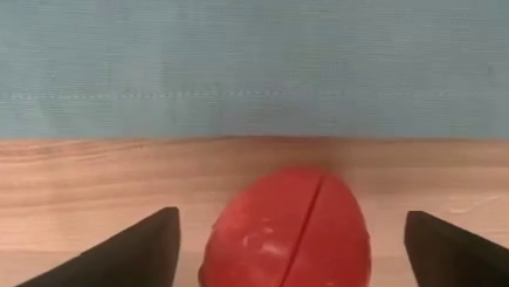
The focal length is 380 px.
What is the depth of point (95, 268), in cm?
6.5
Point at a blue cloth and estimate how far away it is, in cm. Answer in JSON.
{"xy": [59, 42], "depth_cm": 10.4}
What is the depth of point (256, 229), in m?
0.089
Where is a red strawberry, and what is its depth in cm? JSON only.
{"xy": [284, 268], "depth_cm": 8.3}
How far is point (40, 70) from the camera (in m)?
0.107
